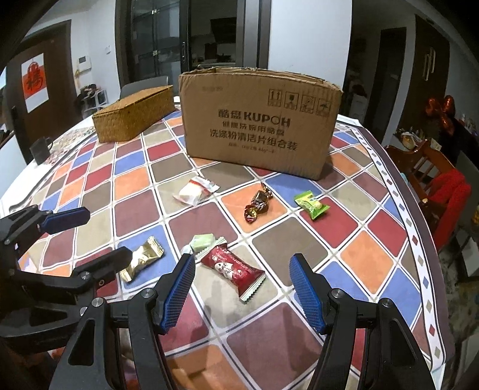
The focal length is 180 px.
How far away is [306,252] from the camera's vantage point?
19.4 cm

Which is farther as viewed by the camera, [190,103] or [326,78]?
[326,78]

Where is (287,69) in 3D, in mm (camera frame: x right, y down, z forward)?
(340, -1031, 1074)

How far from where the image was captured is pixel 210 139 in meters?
0.281

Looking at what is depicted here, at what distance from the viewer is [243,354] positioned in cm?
11.9

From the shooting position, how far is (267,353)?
12.0 centimetres

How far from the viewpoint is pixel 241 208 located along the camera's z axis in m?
0.237

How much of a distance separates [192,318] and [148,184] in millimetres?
215

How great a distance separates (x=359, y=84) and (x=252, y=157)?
3.814m

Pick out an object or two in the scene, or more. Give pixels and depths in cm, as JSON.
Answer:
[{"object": "open cardboard box", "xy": [258, 120], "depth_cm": 23.6}, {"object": "bright green packet", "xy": [312, 205], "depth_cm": 22.7}, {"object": "gold packet", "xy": [142, 258], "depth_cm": 17.3}, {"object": "pale green candy", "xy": [202, 242], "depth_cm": 18.9}, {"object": "red packet", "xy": [233, 269], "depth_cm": 16.0}, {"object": "brown twisted candy", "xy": [258, 204], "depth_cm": 22.2}]

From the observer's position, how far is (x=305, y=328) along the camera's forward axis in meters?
0.135

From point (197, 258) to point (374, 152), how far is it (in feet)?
1.627

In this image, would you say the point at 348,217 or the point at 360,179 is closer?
the point at 348,217

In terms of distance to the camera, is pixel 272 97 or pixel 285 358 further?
pixel 272 97

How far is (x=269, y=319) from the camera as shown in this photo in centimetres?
14.4

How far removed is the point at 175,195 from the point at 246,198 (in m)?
0.099

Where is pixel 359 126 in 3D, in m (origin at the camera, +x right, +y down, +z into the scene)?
(0.436, -0.297, 0.538)

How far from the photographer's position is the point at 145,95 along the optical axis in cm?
41.2
